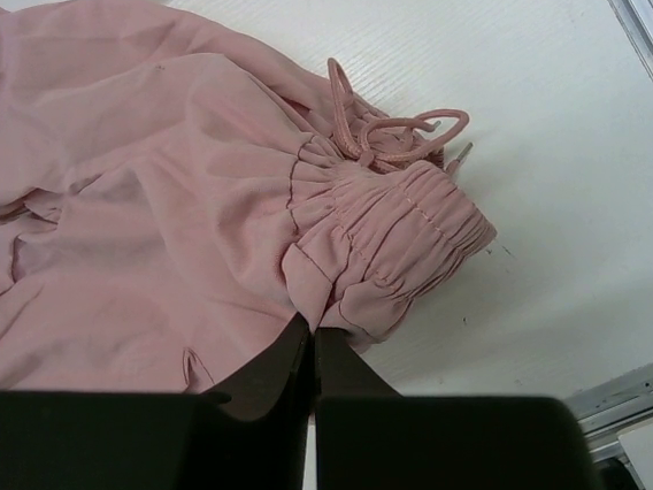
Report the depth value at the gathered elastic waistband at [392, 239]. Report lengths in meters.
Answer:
Along the camera's viewing axis, the gathered elastic waistband at [392, 239] is 0.142 meters out.
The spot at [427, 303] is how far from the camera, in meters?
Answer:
From the viewpoint of this photo, the spot at [427, 303] is 0.333 meters away.
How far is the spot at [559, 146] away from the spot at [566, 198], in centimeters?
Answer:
The spot at [566, 198] lies at a distance from the spot at [559, 146] of about 3.6 centimeters.
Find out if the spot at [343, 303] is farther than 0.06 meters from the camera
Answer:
Yes.
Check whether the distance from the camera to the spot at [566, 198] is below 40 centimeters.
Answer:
Yes.
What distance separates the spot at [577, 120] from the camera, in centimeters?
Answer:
Seen from the camera, the spot at [577, 120] lies at a depth of 30.1 centimeters.
